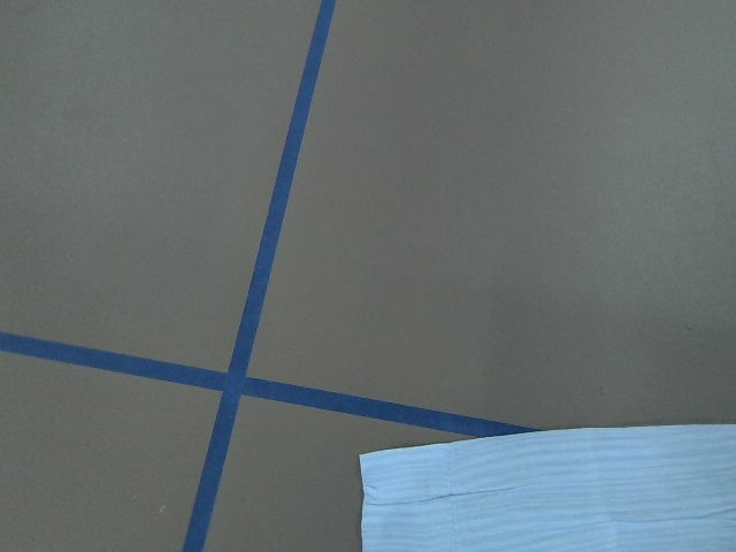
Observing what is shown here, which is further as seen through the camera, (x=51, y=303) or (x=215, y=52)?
(x=215, y=52)

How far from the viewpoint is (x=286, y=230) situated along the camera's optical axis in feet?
1.041

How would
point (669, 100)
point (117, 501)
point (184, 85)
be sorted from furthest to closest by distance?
point (669, 100)
point (184, 85)
point (117, 501)

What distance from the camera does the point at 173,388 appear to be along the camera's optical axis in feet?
0.937

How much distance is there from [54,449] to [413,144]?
26.5cm

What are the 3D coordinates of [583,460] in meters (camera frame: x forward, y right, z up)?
(0.289, 0.116, -0.098)

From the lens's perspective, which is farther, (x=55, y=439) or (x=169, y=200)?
(x=169, y=200)

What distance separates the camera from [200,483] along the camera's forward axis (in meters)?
0.272

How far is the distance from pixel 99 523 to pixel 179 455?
0.158ft

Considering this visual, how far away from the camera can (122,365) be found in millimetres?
287

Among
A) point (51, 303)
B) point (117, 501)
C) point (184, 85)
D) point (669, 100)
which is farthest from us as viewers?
point (669, 100)

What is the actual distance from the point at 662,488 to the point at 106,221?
344 millimetres

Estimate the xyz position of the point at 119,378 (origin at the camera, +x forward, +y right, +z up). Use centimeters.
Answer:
(28.5, -13.3, -5.3)

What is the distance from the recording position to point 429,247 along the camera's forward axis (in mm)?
321

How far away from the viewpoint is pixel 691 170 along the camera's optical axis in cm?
35.2

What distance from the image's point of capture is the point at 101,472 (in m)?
0.271

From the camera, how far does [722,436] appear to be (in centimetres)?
29.9

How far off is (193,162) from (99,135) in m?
0.061

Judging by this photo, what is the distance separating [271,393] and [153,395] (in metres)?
0.062

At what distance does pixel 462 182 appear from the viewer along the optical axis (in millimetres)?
336

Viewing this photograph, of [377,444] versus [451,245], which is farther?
[451,245]

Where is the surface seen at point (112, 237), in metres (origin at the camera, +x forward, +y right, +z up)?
(0.308, -0.148, 0.024)
